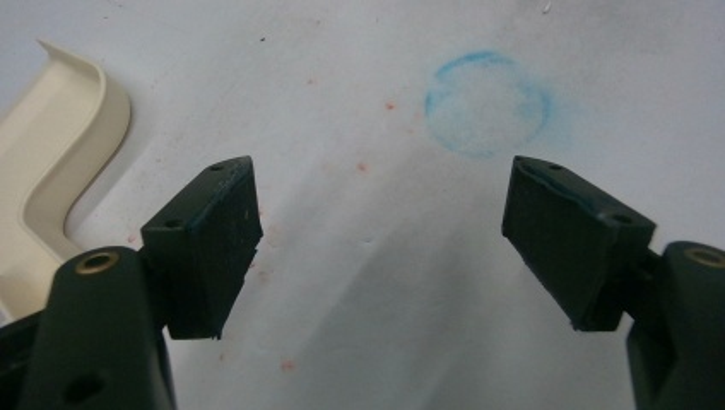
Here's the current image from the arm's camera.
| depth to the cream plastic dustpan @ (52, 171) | 16 cm. |
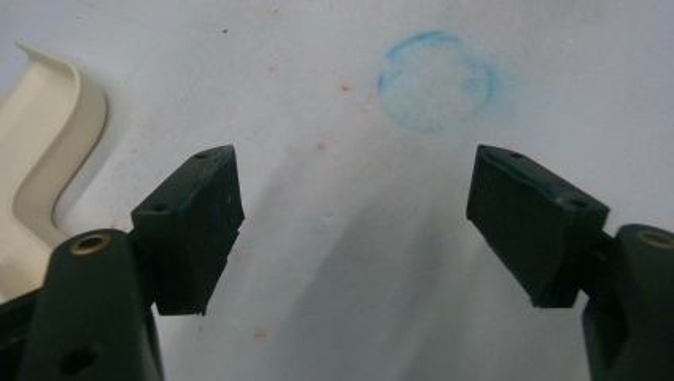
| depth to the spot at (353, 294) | 12 cm. |
